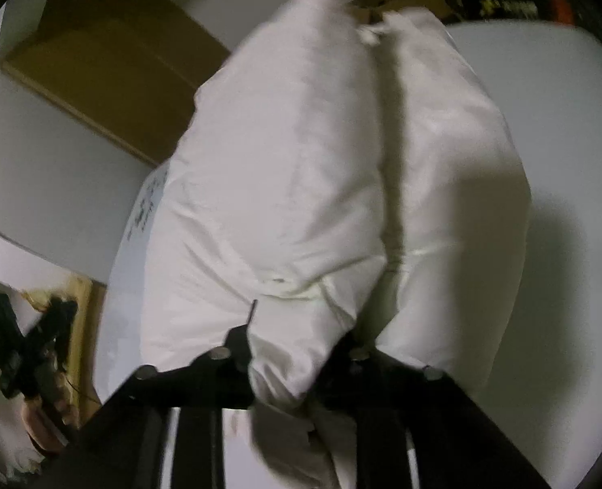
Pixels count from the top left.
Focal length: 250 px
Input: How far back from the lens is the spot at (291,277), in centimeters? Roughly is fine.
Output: 10 centimeters.
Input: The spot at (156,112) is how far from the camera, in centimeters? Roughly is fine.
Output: 81 centimeters.
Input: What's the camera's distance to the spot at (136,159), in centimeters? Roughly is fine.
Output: 73 centimeters.
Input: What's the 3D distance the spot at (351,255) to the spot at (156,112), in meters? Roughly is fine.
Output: 1.11 meters.
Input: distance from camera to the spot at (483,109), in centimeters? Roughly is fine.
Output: 9 centimeters.
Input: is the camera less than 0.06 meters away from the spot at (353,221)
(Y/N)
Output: N.
